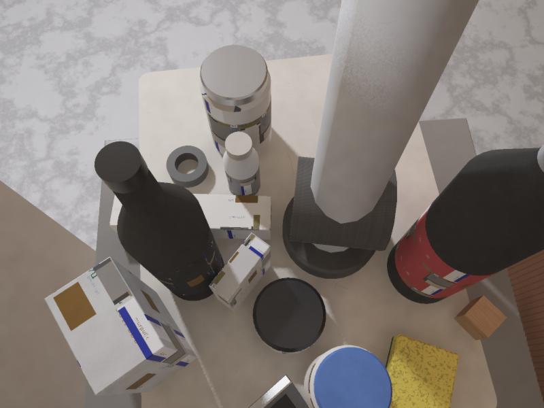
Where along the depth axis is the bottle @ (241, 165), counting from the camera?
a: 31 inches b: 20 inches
b: 20 inches
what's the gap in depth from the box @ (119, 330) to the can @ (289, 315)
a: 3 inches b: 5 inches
b: 5 inches
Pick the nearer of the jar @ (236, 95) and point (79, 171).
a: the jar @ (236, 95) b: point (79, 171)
a: the jar @ (236, 95)
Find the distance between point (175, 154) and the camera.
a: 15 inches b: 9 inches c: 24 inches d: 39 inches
c: 24 inches
